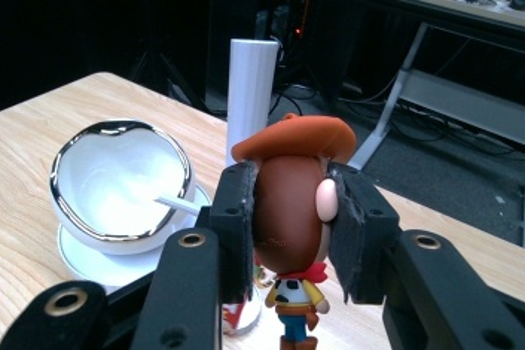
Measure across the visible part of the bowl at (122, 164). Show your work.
Real span ≈ 12.5 cm
Edges: (95, 247), (147, 124)
Span in the image = √((147 − 95)² + (247 − 124)²) = 134 px
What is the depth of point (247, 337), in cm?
29.9
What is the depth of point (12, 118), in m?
0.507
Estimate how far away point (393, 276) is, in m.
0.072
